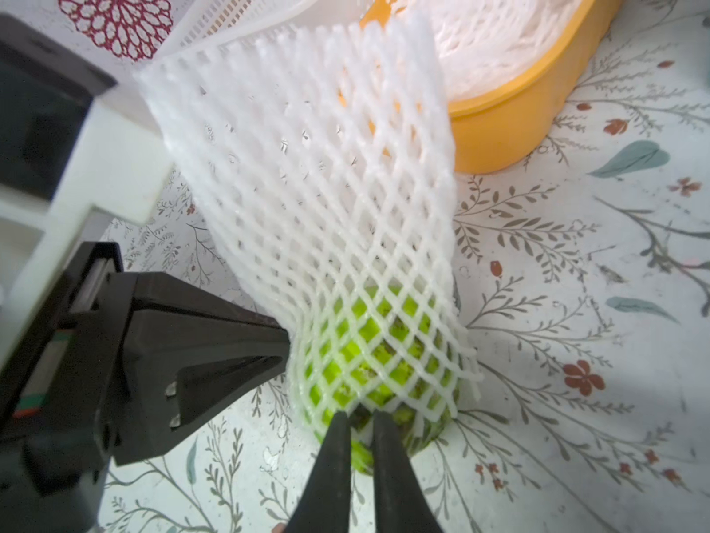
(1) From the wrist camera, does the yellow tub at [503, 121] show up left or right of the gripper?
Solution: Right
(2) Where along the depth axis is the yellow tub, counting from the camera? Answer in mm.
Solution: 157 millimetres
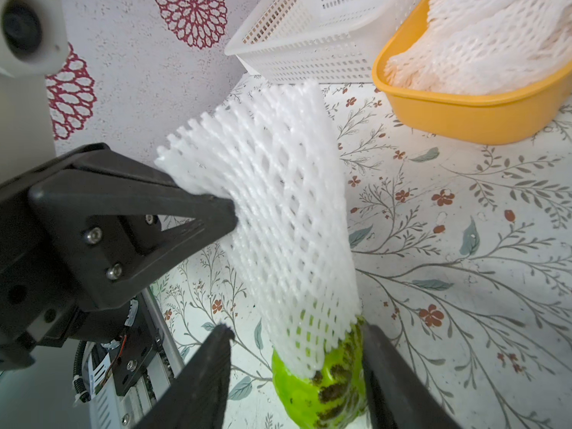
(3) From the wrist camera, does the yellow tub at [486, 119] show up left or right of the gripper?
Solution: Right
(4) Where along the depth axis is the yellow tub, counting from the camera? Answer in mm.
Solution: 204 millimetres
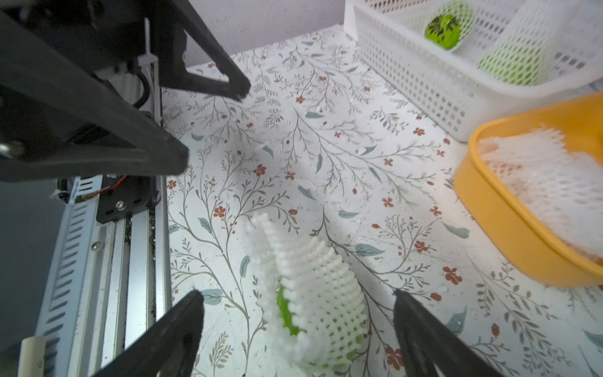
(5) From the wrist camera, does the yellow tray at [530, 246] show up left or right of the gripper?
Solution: Right
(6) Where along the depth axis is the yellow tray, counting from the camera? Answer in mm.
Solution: 185 millimetres
